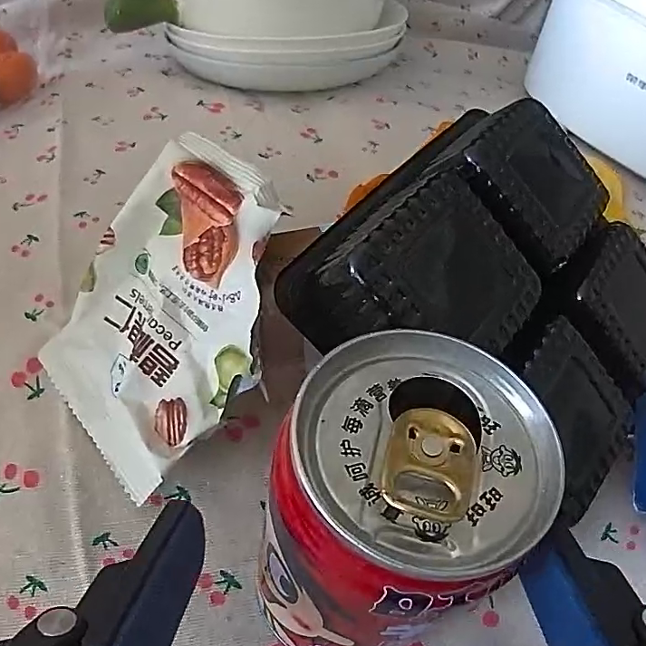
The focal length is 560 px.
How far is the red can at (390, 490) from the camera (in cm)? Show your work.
Real size ≈ 4.7 cm
Opposite edges: (314, 369), (463, 605)
Size in pixels = √((463 - 314)² + (605 - 369)²) = 279 px
Distance from the camera = focal length × real size / size in pixels = 560 × 4.7 / 279 = 9.4 cm
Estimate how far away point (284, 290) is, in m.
0.15
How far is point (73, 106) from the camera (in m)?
0.29
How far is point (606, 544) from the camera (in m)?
0.18
